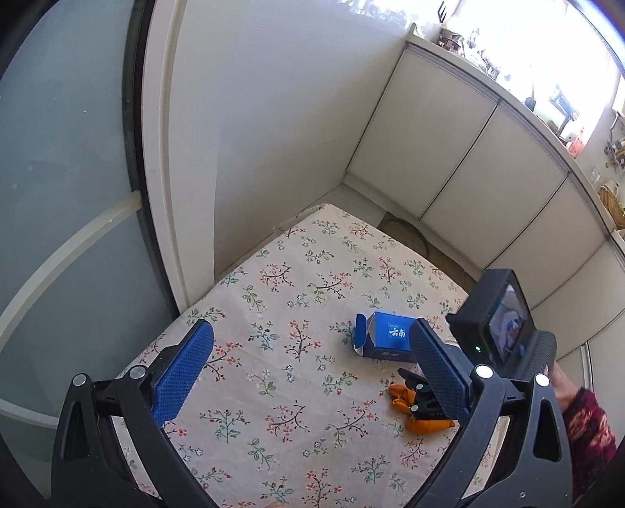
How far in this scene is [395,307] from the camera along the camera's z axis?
0.396 metres

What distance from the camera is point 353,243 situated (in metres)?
0.466

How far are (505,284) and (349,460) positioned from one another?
27.4 centimetres

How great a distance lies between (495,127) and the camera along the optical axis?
593 millimetres

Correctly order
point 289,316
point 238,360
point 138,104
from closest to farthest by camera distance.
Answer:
point 138,104 → point 238,360 → point 289,316

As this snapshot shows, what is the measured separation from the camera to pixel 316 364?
30.2 cm

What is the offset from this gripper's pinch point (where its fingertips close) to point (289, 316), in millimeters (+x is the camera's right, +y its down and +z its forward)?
(-32, 52, 206)

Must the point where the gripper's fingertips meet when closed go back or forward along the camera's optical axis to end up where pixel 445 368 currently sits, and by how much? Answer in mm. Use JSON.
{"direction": "back", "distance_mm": 60}

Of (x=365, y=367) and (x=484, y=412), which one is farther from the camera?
(x=365, y=367)

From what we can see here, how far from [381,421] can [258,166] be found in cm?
51.2

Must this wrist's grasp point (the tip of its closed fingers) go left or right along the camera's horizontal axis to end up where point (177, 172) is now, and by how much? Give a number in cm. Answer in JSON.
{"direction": "left", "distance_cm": 10.9}

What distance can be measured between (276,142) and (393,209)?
735 millimetres

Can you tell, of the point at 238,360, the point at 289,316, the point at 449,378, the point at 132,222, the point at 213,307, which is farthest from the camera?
the point at 289,316

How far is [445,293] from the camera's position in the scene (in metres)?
0.457

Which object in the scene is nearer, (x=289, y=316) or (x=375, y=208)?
(x=289, y=316)

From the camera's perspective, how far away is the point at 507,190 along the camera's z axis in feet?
2.252

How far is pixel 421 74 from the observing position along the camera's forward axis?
0.633 m

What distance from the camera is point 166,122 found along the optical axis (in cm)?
12.6

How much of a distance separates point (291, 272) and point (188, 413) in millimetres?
263

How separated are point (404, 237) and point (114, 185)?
1.034 meters

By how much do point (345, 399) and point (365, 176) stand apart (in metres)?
0.941

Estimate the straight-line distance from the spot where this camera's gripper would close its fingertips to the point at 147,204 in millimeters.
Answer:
159

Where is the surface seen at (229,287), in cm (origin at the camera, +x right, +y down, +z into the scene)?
(-12.0, 4.6, 33.3)

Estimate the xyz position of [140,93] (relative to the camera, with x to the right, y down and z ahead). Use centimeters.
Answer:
(-10.6, -10.0, 9.4)

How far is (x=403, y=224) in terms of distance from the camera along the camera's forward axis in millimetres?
1055

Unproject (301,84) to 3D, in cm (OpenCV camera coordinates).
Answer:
(-2.1, -33.9, 39.0)

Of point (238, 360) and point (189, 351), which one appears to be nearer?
point (189, 351)
